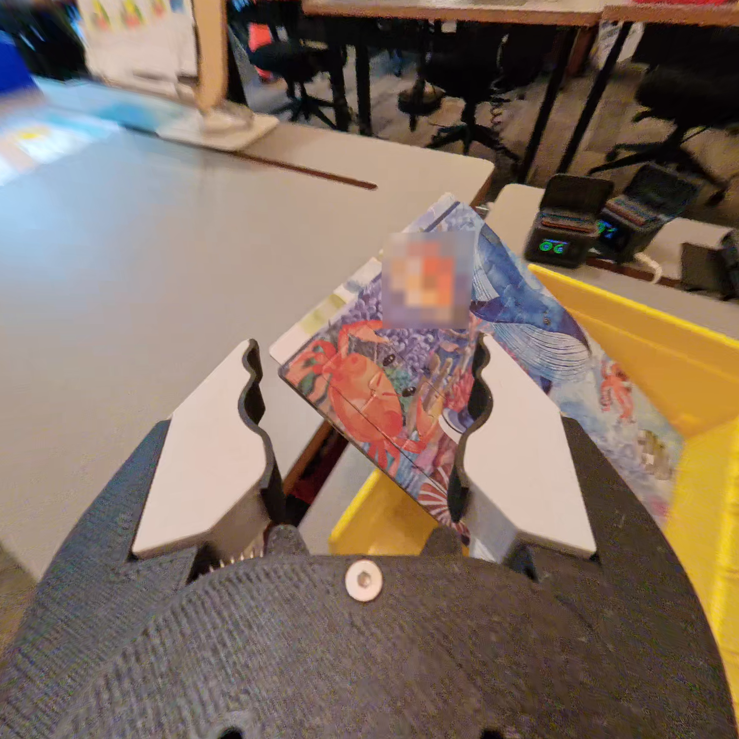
Operator: what depth is the spot at pixel (445, 580) at
Roughly is fine.
Robot: 5cm.
Operator: how far between the spot at pixel (587, 644) and the spot at pixel (46, 340)
Roughly is fine.
Robot: 50cm.
Operator: How far away does the spot at pixel (587, 644) sit from the point where this was shot? Roughly is fine.
Robot: 4cm.
